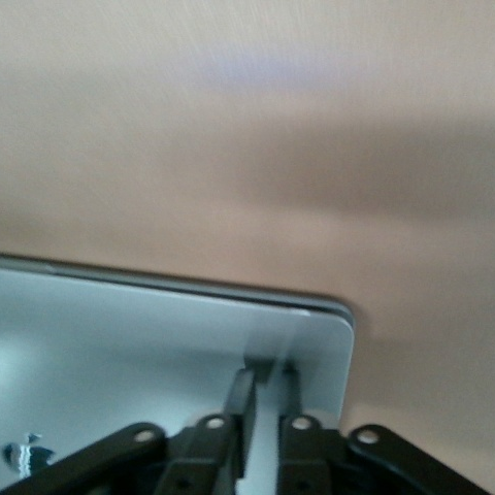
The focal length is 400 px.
Input: Would the gripper have to move left or right to meet the lid at x=120, y=341?
Options: left | right
Output: left
Input: Along the approach direction, how far must the gripper still advance to reach the lid at x=120, y=341?
Output: 0.8 centimetres
Input: Find the gripper-frame vertical offset from the pointing axis to the lid at x=120, y=341.
Output: up by 1.9 centimetres
